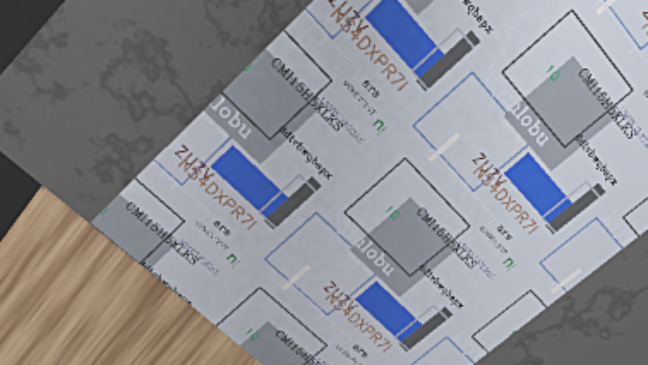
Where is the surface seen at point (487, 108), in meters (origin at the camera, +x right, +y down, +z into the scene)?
(0.083, -0.037, 0.318)

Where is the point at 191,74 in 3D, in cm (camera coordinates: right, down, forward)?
(-6.4, -5.2, 31.6)

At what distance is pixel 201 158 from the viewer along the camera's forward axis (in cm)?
32.9

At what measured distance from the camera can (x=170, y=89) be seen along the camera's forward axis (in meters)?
0.319

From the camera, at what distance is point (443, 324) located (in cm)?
35.9

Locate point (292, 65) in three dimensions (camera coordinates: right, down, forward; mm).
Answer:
(-15, -56, 314)

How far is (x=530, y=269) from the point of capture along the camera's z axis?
13.65 inches

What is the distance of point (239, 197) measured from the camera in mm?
336

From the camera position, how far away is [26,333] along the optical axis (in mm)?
365

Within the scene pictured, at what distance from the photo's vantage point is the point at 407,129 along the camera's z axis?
322 millimetres

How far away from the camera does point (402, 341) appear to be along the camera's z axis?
1.190ft

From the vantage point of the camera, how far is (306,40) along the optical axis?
0.310m
